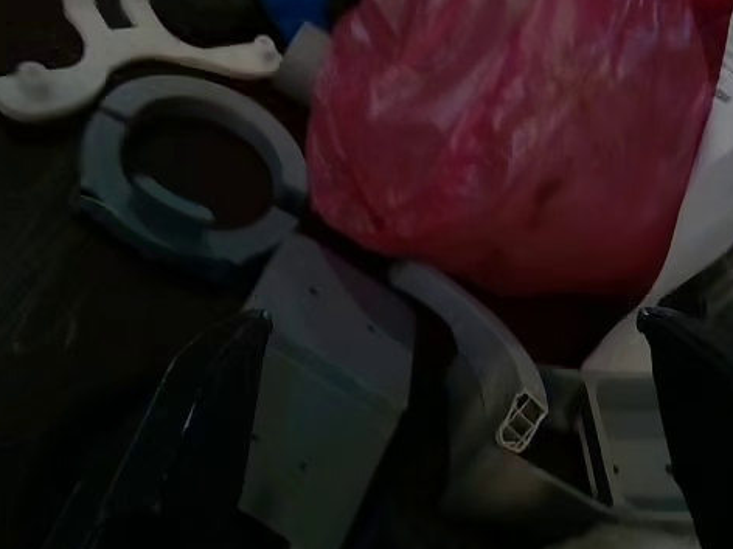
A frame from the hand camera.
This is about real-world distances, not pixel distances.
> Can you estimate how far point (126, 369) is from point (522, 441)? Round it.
Around 4 inches.
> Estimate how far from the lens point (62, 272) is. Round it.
Around 6 inches.
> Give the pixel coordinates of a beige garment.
Not found.
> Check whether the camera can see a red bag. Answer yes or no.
Yes.
